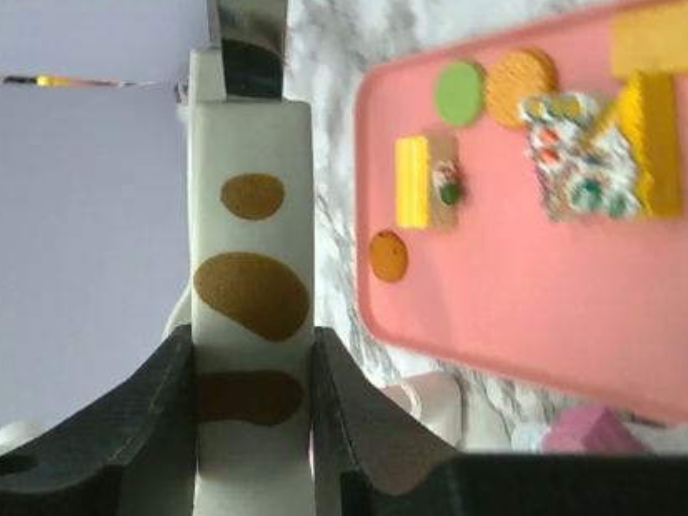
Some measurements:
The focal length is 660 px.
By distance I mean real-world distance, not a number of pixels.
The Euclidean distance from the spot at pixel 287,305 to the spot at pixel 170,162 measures 774 millimeters.
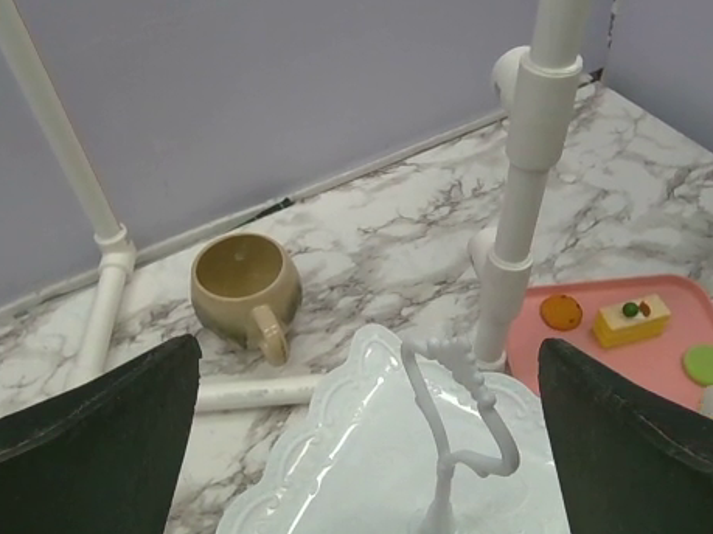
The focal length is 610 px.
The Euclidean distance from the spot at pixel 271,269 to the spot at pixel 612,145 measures 497 millimeters.
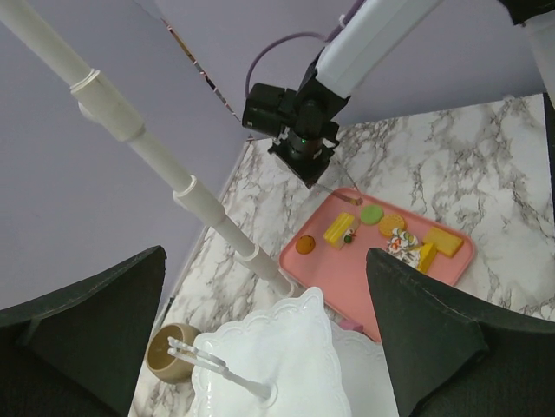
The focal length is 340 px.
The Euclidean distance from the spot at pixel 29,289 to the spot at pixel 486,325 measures 705 millimeters.
